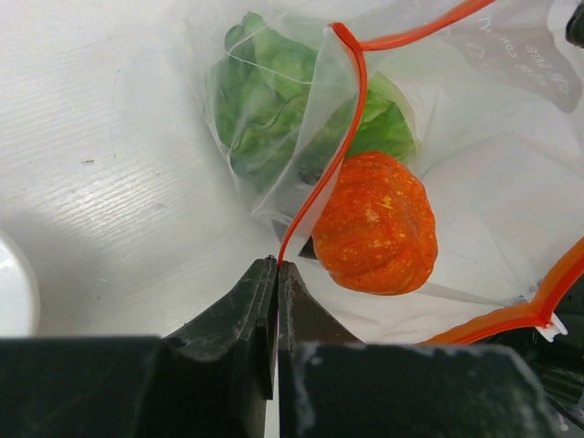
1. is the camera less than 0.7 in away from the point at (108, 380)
No.
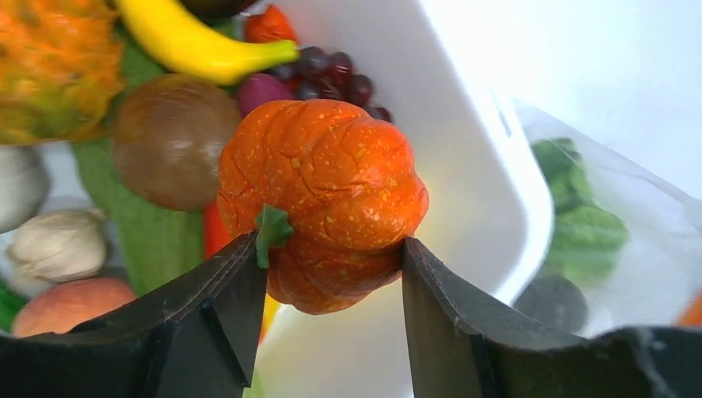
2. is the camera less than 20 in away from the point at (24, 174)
Yes.
